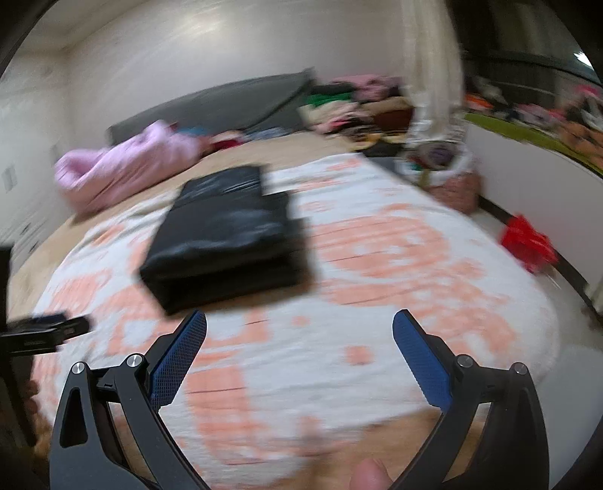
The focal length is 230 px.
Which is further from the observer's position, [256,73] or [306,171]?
[256,73]

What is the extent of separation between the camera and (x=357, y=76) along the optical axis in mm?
1486

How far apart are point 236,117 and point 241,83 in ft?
1.302

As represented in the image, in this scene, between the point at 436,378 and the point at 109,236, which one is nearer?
the point at 436,378

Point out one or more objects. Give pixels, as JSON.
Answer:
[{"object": "red bag", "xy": [528, 241]}]

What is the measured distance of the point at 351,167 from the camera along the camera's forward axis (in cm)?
69.9

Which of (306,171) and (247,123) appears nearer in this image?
(306,171)

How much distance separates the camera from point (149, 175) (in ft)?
3.253

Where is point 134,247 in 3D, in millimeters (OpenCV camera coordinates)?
(-395, 2, 451)

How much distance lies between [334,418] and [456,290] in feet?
0.696

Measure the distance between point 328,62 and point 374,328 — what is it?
2.545 metres

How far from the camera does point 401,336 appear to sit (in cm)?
9.6

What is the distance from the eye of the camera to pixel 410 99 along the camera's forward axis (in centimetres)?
143.0

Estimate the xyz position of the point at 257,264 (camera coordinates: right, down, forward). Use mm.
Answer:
(-50, 20, 272)

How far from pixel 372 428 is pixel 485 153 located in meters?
1.833

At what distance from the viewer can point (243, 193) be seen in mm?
331

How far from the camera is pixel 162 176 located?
1.068 meters

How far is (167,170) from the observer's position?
3.545 ft
